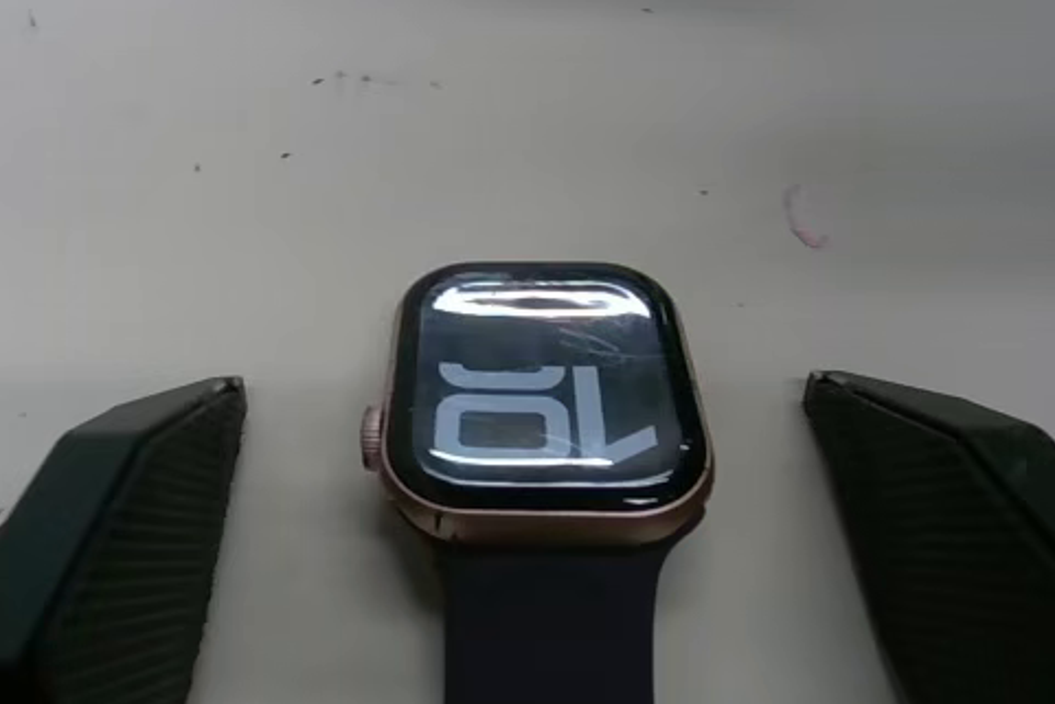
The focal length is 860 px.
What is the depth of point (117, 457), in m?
0.072
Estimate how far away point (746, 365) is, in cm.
11.2
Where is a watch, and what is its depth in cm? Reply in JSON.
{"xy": [536, 435], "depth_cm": 8.8}
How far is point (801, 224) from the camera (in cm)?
12.4
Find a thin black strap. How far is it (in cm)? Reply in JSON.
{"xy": [549, 630], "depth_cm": 8.4}
